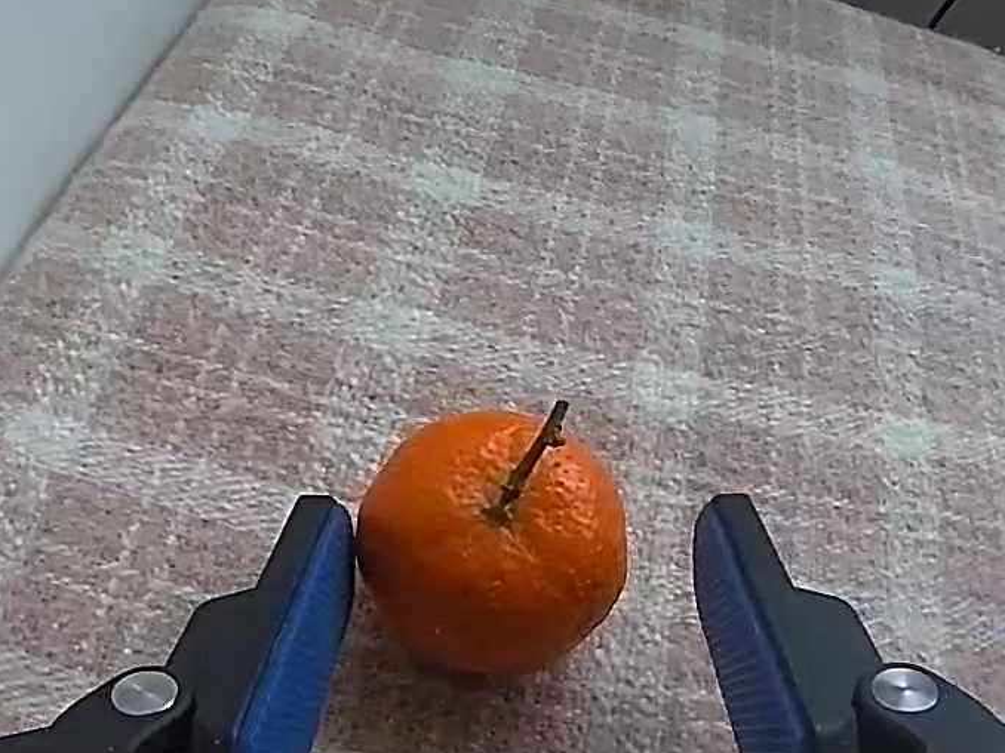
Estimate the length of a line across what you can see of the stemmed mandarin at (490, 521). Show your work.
Physical size: about 3.7 cm
Opposite edges: (481, 409), (503, 678)
Size in pixels = sqrt((503 - 481)^2 + (678 - 409)^2) = 270 px
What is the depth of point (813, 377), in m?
0.169
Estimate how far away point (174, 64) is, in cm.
19.3
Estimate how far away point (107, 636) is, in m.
0.115
